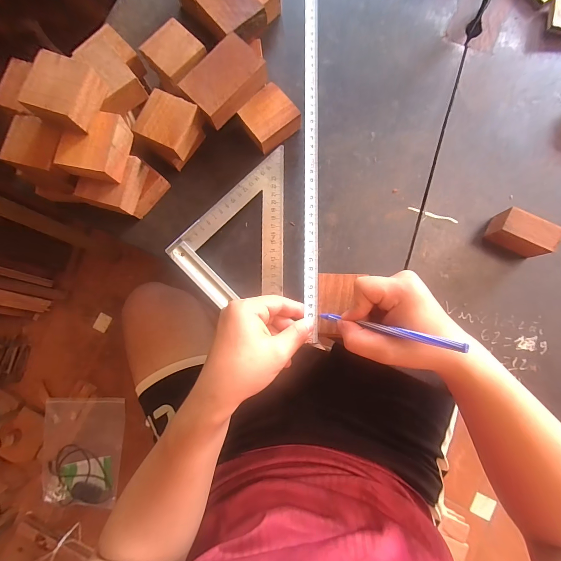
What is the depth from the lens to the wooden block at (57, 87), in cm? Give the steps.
Edges: (27, 75), (101, 106)
True size parallel to the image plane ≈ 7.7 cm
Size in pixels = √((101 − 27)² + (106 − 75)²) = 80 px
Focal length ≈ 300 px
Depth = focal length × true size / size in pixels = 300 × 7.7 / 80 = 28.9 cm
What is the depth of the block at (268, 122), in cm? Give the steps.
Edges: (252, 97), (287, 139)
True size parallel to the image plane ≈ 6.7 cm
Size in pixels = √((287 − 252)² + (139 − 97)²) = 55 px
Depth = focal length × true size / size in pixels = 300 × 6.7 / 55 = 36.5 cm
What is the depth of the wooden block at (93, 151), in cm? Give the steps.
Edges: (61, 136), (129, 155)
True size parallel to the image plane ≈ 7.3 cm
Size in pixels = √((129 − 61)² + (155 − 136)²) = 71 px
Depth = focal length × true size / size in pixels = 300 × 7.3 / 71 = 30.8 cm
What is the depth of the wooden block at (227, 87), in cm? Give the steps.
Edges: (199, 108), (257, 52)
True size parallel to the image plane ≈ 9.0 cm
Size in pixels = √((257 − 199)² + (108 − 52)²) = 81 px
Depth = focal length × true size / size in pixels = 300 × 9.0 / 81 = 33.3 cm
